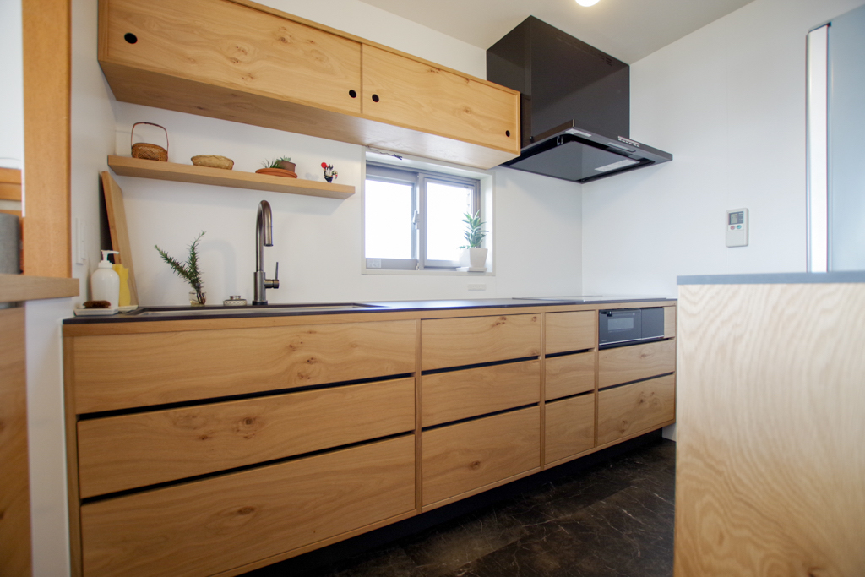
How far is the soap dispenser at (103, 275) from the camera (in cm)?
105.4
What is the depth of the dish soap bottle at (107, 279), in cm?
105.4
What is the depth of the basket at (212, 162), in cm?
147.2
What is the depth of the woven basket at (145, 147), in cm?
136.7
